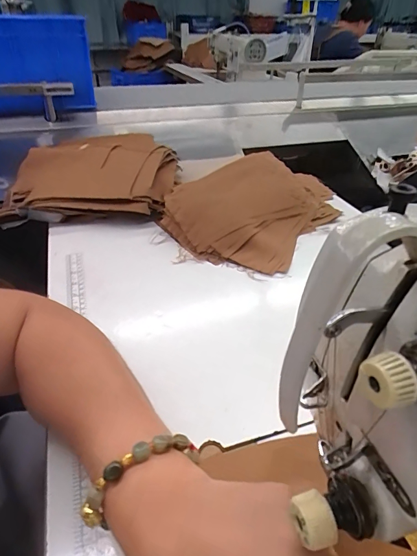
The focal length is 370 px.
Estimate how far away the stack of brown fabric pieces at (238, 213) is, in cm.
61.8
